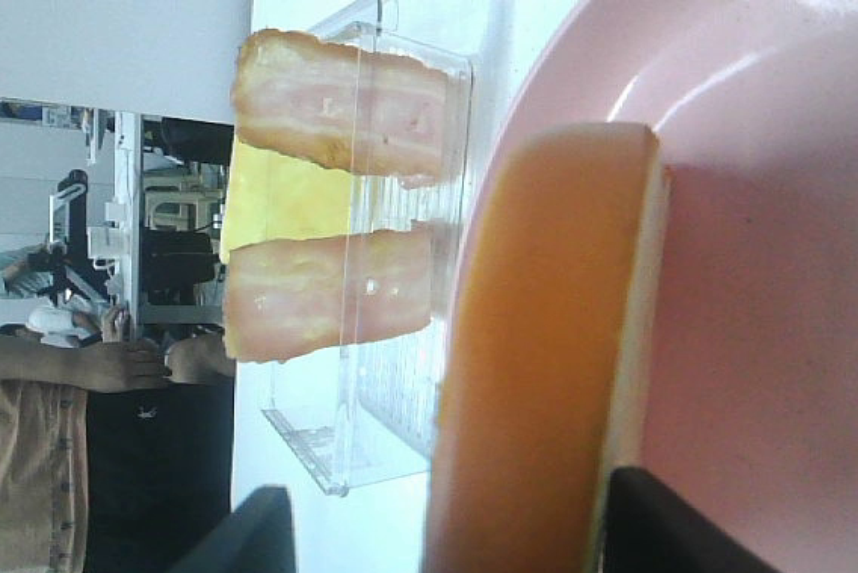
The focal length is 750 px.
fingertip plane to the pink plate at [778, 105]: 7 centimetres.
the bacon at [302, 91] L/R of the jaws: Left.
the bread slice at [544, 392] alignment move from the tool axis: 1 centimetre right, 3 centimetres up.
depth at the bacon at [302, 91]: 27 centimetres.
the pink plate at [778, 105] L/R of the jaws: Right.
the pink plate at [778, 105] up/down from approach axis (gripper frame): 6 centimetres up.
